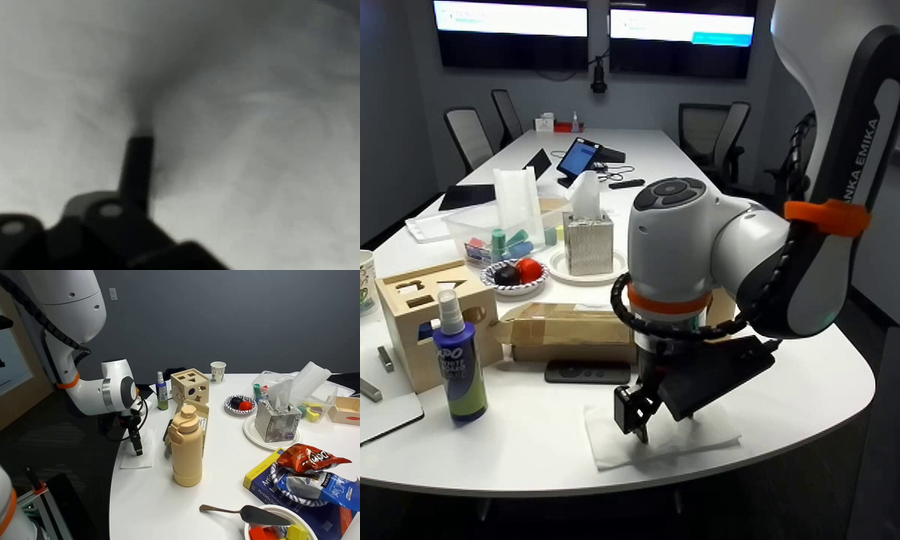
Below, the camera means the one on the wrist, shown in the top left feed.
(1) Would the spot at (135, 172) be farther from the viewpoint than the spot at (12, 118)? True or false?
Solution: false
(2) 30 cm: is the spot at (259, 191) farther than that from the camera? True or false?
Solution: false
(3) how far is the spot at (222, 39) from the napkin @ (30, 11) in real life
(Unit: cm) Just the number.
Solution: 5.1
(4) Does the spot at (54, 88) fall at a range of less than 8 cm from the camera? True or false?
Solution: false
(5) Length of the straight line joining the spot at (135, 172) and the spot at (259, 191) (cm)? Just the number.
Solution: 4.5
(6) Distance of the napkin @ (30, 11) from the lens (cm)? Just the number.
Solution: 15.1
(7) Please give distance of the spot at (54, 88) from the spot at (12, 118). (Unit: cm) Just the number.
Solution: 1.6
